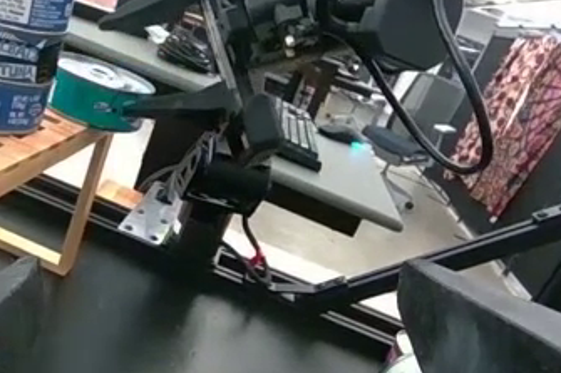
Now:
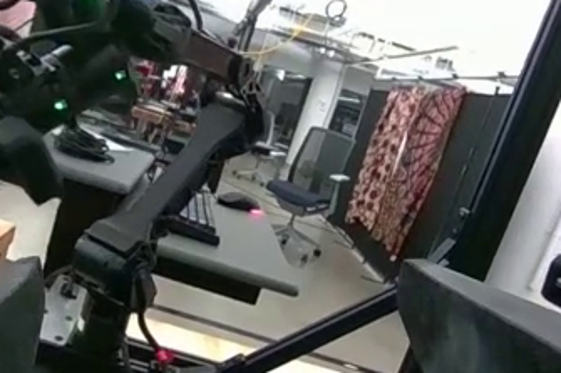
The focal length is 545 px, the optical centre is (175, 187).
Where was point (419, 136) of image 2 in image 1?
[544, 90]
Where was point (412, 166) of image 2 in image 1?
[530, 123]
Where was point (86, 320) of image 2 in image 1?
[183, 223]
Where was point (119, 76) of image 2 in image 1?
moved
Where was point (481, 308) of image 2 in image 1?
on the gripper
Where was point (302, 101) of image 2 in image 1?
hidden
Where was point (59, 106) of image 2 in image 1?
moved
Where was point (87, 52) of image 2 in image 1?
moved
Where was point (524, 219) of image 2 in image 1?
out of view
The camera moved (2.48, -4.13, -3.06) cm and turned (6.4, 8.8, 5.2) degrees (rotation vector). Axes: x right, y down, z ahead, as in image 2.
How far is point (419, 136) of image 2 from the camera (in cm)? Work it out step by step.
Same point in image 1: (544, 90)
Lens distortion: small
With the camera's turn undone = (544, 90) rotated by (-6.4, -8.8, -5.2) degrees = (422, 131)
Parallax in y = 131 - 136 = -5 px, too small to triangulate
Depth: about 437.3 cm
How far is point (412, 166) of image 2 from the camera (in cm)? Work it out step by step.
Same point in image 1: (530, 123)
Lens distortion: small
With the camera's turn undone = (530, 123) rotated by (-6.4, -8.8, -5.2) degrees = (415, 161)
Parallax in y = 161 - 166 = -5 px, too small to triangulate
Depth: about 431.0 cm
